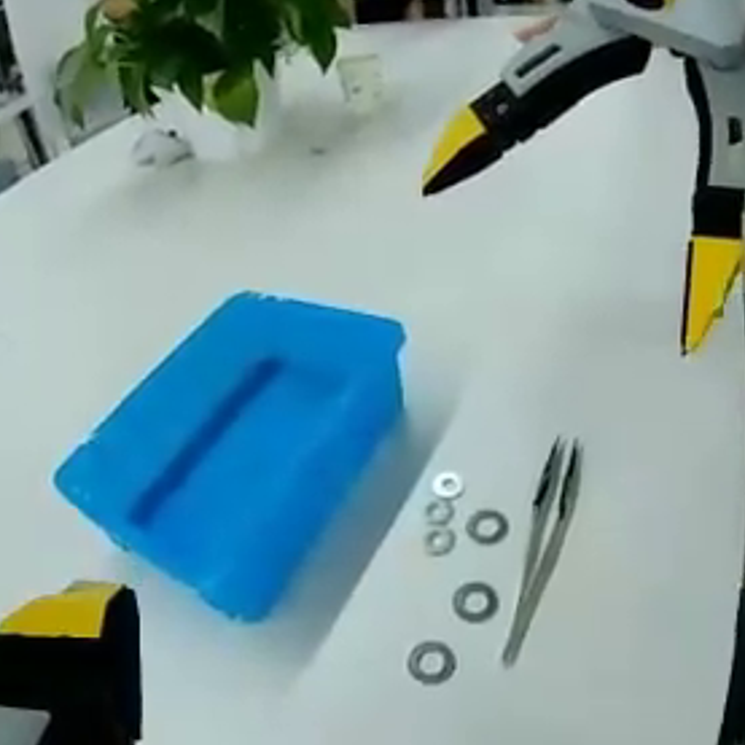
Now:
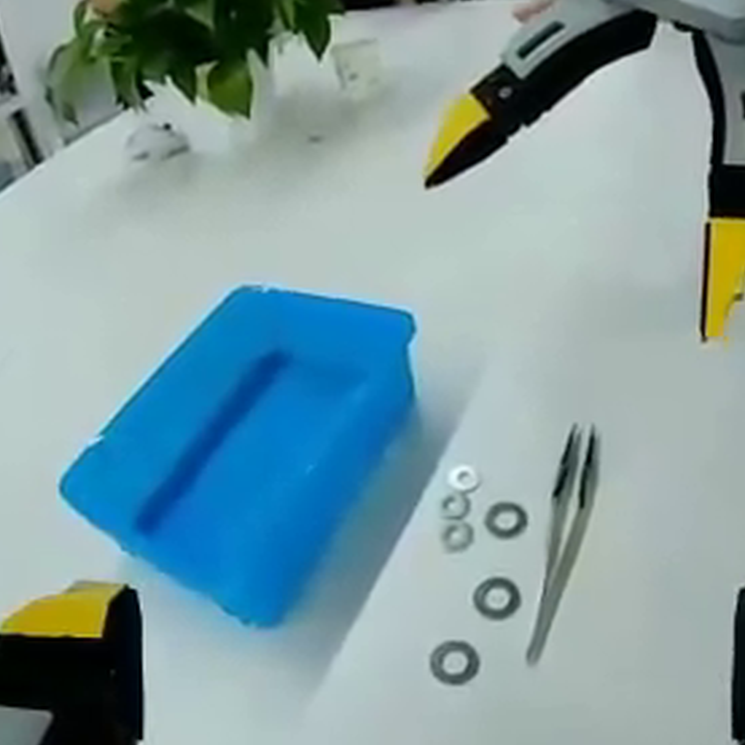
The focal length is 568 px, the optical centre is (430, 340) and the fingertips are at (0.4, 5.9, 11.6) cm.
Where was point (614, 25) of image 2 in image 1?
[610, 49]
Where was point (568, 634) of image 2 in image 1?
[544, 639]
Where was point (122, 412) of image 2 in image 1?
[117, 411]
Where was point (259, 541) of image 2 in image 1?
[248, 538]
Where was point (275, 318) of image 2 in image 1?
[272, 324]
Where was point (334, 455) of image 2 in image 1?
[323, 458]
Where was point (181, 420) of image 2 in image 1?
[176, 420]
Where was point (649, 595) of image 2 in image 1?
[625, 604]
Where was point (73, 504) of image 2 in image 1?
[67, 496]
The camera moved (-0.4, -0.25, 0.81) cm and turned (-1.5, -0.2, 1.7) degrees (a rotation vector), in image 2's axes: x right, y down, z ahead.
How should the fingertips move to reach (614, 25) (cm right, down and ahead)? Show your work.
Match in image 1: (610, 49)
Lens distortion: too large to triangulate
Depth by eye ≈ 21.8 cm
Right of the camera ≈ 8.3 cm
Down from the camera ≈ -14.2 cm
Offset = (right, down, depth) − fingertips = (8.3, -14.2, 21.8) − (0.4, 5.9, 11.6) = (7.9, -20.1, 10.2) cm
Between the fingers? no
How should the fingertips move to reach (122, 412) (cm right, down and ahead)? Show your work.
Match in image 1: (117, 411)
Lens distortion: too large to triangulate
Depth by eye ≈ 25.8 cm
Right of the camera ≈ -15.7 cm
Down from the camera ≈ 3.7 cm
Offset = (right, down, depth) − fingertips = (-15.7, 3.7, 25.8) − (0.4, 5.9, 11.6) = (-16.1, -2.2, 14.2) cm
Between the fingers? no
